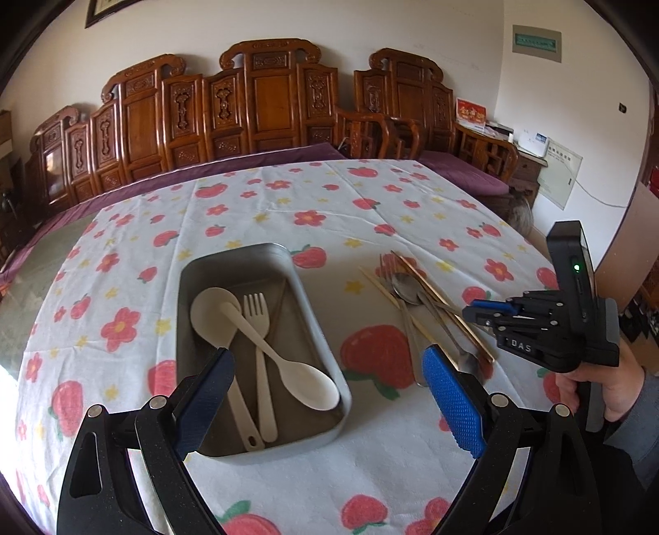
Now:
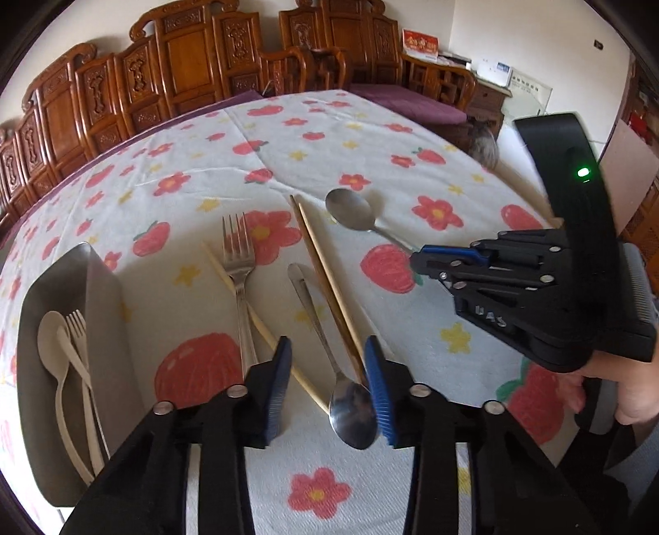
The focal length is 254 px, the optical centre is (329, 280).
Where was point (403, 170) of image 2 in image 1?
[476, 240]
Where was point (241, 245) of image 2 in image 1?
[392, 275]
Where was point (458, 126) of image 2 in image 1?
[501, 197]
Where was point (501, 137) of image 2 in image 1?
[535, 206]
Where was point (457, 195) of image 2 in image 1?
[509, 260]
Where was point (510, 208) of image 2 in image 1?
[542, 269]
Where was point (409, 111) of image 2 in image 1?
[464, 183]
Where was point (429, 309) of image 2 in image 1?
hidden
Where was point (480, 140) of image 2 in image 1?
[518, 208]
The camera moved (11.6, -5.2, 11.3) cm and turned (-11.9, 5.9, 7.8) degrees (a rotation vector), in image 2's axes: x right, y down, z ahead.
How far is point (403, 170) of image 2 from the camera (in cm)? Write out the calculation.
In image 1: (476, 240)
Lens distortion: too large to triangulate
Estimated depth ≈ 29.3 cm
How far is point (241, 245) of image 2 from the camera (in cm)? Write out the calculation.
In image 1: (392, 275)
Lens distortion: small
Corrected for the turn = (392, 275) rotated by (11.9, -5.9, -7.8) degrees = (361, 215)
Shift in x = 361 - 241 = 120 px
Pixels from centre = 361 - 329 = 32 px
Depth = (focal length × move right - pixels from centre × move ahead) / shift = (254 × 11.6 - 32 × 11.3) / 120 = (2946.4 - 361.6) / 120 = 2584.8 / 120 = 21.5 cm
